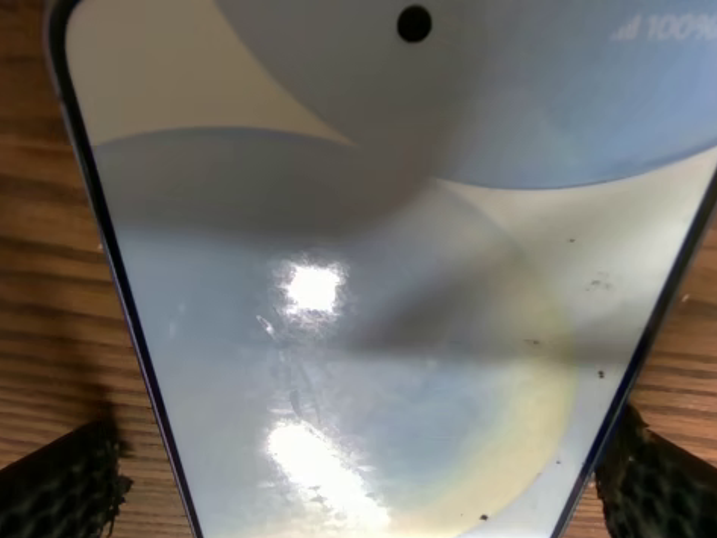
Input: How distant is the phone from the gripper fingertips?
Output: around 2.2 inches
